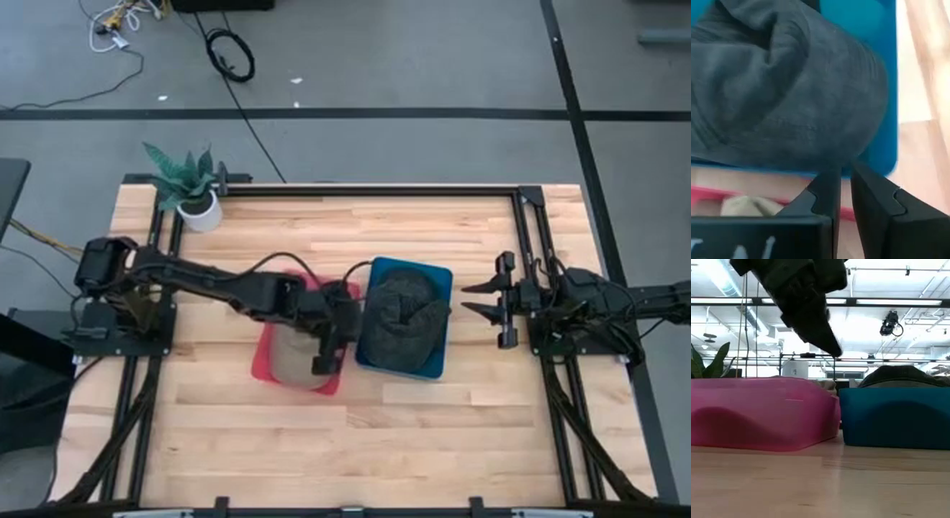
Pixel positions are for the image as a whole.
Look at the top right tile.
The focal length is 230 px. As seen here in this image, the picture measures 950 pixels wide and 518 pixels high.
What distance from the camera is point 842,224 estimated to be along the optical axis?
206mm

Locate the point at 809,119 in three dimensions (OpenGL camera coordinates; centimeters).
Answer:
(-0.7, 0.7, -16.6)

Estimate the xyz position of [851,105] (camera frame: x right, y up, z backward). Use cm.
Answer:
(2.3, 1.8, -17.5)

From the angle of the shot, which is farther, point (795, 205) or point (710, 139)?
point (710, 139)

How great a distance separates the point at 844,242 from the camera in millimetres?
199

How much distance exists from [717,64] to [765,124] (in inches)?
1.81

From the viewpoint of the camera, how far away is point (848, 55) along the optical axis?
0.610 feet

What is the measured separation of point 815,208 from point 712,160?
4.99 inches

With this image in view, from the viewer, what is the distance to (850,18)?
0.233m

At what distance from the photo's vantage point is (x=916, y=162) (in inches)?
9.01

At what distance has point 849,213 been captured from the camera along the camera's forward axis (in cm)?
20.6

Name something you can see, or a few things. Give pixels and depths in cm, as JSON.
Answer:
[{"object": "grey hat", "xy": [751, 86], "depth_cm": 14.3}]

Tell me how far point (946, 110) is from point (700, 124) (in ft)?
0.767

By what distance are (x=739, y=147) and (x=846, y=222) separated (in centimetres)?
11.6

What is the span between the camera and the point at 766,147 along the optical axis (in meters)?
0.165

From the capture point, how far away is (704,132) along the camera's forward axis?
15.0 cm

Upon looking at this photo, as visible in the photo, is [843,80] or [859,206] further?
[843,80]

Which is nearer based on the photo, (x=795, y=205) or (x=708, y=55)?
(x=795, y=205)
